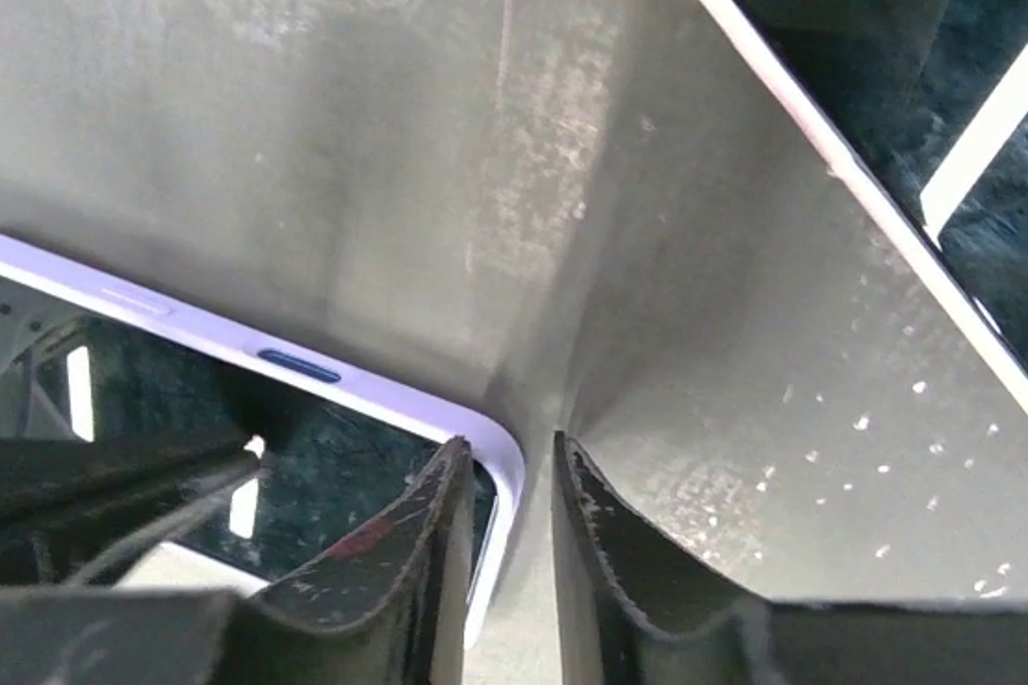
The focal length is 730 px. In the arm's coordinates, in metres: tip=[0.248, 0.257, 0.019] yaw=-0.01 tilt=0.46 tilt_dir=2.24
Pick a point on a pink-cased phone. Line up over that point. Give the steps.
Pink-cased phone: at (362, 392)
Where the gripper would land: (528, 429)
Offset right in the image ≈ -0.034 m
Offset up in the image ≈ 0.007 m
Image right, in the arm's axes = (cos(yaw), sin(yaw)) = (cos(-0.01), sin(-0.01)) = (1.000, -0.010)
Image up, in the arm's axes = (-sin(yaw), cos(yaw)) = (0.010, 1.000)
Move = offset right × image right + offset up × image up = -0.034 × (1.000, -0.010) + 0.007 × (0.010, 1.000) = (-0.034, 0.007) m
Goal = tip + move = (0.248, 0.257) + (-0.034, 0.007) = (0.214, 0.264) m
Distance to move = √((-0.034)² + 0.007²) = 0.035 m
Already lined up (within 0.02 m)? 0.035 ≥ 0.02, so no
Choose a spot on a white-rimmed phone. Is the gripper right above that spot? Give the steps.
White-rimmed phone: at (58, 348)
Where the gripper would land: (528, 429)
Offset right in the image ≈ -0.117 m
Offset up in the image ≈ 0.003 m
Image right, in the arm's axes = (cos(yaw), sin(yaw)) = (cos(-0.01), sin(-0.01)) = (1.000, -0.010)
Image up, in the arm's axes = (-sin(yaw), cos(yaw)) = (0.010, 1.000)
Move = offset right × image right + offset up × image up = -0.117 × (1.000, -0.010) + 0.003 × (0.010, 1.000) = (-0.117, 0.004) m
Goal = tip + move = (0.248, 0.257) + (-0.117, 0.004) = (0.131, 0.261) m
Distance to move = √((-0.117)² + 0.004²) = 0.117 m
Lined up (within 0.02 m)? 0.117 ≥ 0.02, so no
